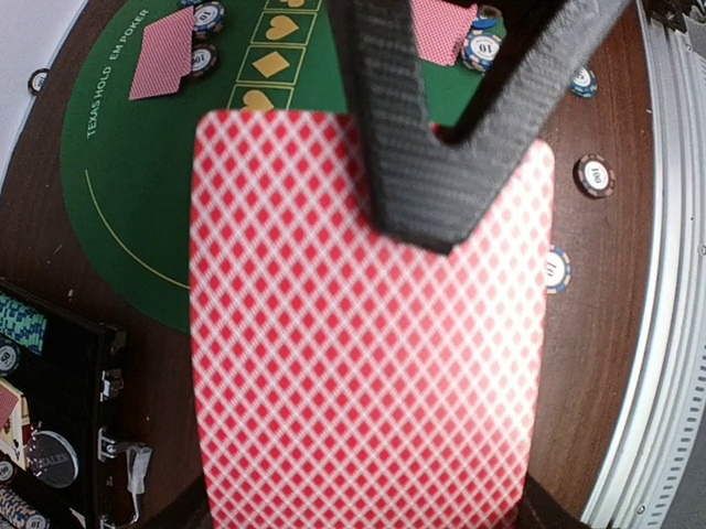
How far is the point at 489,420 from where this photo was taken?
62mm

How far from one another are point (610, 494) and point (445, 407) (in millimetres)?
356

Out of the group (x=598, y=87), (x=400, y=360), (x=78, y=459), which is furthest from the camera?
(x=598, y=87)

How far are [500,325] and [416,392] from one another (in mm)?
19

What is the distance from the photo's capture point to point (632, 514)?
0.26m

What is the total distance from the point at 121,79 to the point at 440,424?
16.42 inches

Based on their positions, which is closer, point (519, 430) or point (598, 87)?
point (519, 430)

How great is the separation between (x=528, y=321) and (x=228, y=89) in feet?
1.05

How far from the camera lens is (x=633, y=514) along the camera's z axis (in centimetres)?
25.6

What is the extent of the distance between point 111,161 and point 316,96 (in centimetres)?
20.3

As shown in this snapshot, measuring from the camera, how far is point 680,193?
27.8 cm

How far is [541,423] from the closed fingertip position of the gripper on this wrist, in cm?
24.1

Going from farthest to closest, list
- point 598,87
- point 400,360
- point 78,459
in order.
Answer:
point 598,87, point 78,459, point 400,360

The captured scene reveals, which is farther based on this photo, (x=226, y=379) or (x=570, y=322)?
(x=570, y=322)

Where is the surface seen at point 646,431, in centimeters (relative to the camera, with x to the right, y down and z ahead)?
(27.5, 15.1, 26.5)

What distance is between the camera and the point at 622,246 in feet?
0.91

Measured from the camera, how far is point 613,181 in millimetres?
276

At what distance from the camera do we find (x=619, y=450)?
26.5 cm

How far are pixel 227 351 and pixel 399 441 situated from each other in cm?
3.4

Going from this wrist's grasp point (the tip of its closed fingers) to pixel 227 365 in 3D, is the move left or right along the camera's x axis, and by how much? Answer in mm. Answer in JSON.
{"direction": "left", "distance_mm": 25}

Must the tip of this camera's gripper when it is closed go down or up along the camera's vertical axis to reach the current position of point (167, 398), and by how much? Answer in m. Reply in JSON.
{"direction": "down", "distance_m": 0.051}

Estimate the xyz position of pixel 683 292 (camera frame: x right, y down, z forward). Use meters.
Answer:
(0.315, 0.017, 0.270)

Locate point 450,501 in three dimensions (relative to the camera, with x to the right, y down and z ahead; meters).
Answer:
(0.017, 0.044, 0.061)

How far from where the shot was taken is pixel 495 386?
62 mm

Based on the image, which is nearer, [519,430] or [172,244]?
[519,430]

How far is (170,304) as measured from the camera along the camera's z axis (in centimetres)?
27.6

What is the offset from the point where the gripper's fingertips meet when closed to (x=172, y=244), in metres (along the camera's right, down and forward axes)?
(-0.158, -0.079, 0.186)
